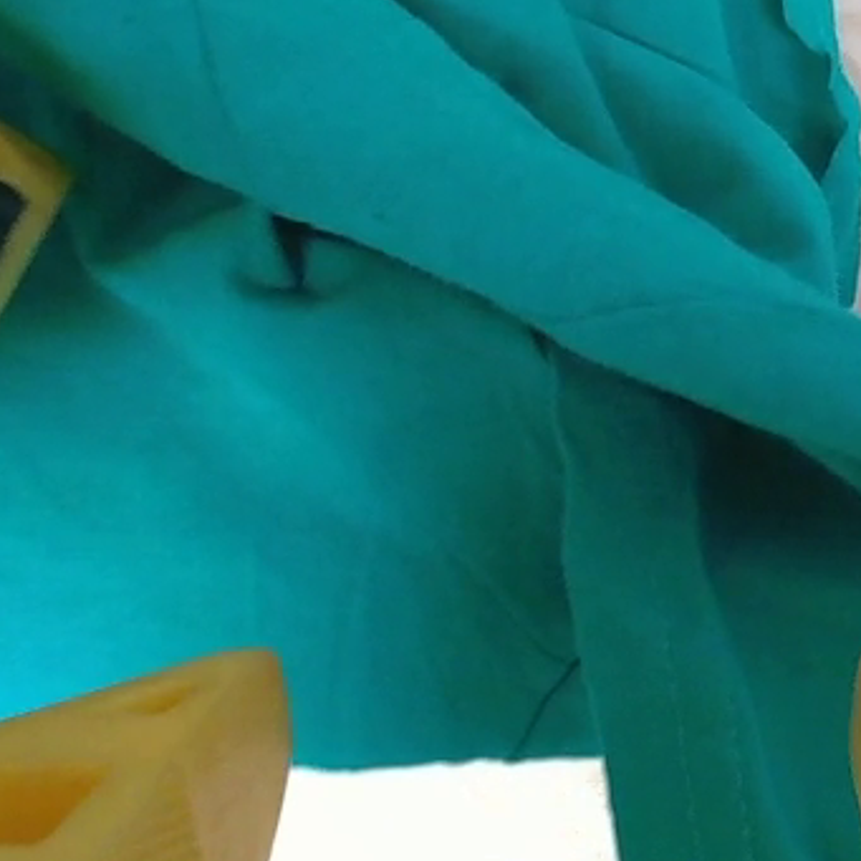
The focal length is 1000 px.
the cloth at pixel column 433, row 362 sideways correction ... Left by 1.9 cm
gripper-frame up/down to the cloth ... Up by 0.6 cm
fingertips to the cloth along approach axis ... 5.6 cm
